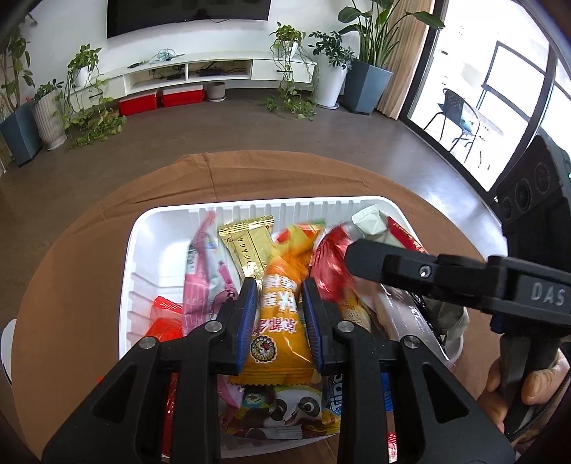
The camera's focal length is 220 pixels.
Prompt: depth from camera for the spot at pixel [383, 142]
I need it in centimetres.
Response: I'd say 152.5 centimetres.

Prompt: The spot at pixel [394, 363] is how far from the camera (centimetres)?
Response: About 5.7 centimetres from the camera.

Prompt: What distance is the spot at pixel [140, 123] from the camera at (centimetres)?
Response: That's 120.8 centimetres.

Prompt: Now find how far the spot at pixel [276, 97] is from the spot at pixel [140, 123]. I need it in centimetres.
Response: It comes to 107.8 centimetres.

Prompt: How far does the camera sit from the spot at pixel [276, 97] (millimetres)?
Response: The camera is 1559 millimetres from the spot at pixel [276, 97].

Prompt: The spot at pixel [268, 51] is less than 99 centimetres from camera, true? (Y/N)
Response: N

